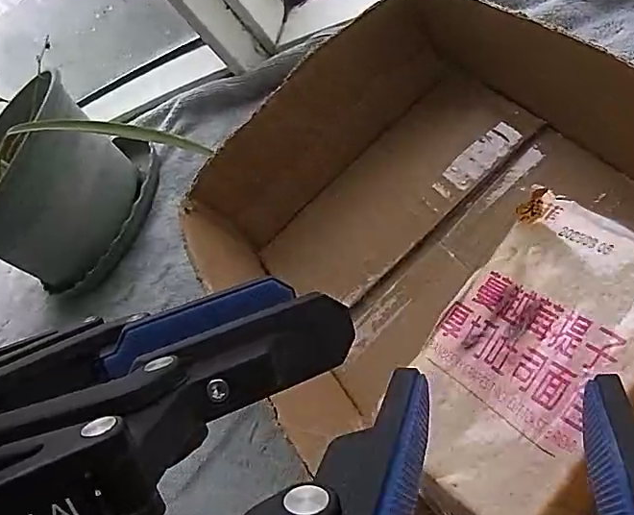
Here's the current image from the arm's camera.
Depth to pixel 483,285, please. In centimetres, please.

The depth is 19.8 cm.

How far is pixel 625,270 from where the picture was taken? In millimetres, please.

156 mm from the camera.

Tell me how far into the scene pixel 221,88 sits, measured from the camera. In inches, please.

I'd say 17.5 in.

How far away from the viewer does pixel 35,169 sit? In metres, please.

0.376 m.

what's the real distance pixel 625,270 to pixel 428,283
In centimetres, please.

I'd say 11.2 cm.

